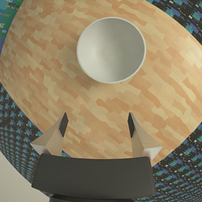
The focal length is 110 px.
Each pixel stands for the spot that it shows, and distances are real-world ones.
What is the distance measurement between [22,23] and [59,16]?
0.607 ft

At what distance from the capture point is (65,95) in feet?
0.925

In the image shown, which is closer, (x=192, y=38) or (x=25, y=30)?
(x=192, y=38)

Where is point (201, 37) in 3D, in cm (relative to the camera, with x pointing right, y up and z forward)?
(96.1, 61.8, 60.5)

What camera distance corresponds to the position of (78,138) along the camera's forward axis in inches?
12.19

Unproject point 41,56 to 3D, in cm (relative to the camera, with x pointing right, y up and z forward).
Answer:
(-17.8, 13.2, 27.1)

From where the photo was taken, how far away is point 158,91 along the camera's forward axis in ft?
0.722

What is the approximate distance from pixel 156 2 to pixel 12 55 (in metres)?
1.195

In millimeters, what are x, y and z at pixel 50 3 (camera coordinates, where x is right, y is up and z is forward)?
(-161, 306, 218)

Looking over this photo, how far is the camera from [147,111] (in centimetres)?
23.9

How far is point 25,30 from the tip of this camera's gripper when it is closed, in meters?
0.398

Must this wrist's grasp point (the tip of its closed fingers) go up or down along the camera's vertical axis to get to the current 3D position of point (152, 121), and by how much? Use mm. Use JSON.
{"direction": "down", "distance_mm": 27}

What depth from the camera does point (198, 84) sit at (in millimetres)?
187

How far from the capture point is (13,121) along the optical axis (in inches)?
61.98

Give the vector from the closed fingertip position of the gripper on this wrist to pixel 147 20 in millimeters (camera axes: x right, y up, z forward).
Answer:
(108, 203, 38)

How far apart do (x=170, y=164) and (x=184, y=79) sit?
54.05 inches

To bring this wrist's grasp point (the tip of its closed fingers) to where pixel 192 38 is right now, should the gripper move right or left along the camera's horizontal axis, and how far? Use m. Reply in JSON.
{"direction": "right", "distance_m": 0.218}

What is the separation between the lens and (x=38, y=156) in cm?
163.7

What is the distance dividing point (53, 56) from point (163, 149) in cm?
39.9

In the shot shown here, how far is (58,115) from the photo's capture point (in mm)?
307

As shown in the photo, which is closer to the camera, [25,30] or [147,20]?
[147,20]

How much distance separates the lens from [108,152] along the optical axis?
297 mm

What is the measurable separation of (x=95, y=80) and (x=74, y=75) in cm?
5.5

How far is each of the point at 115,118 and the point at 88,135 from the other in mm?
96
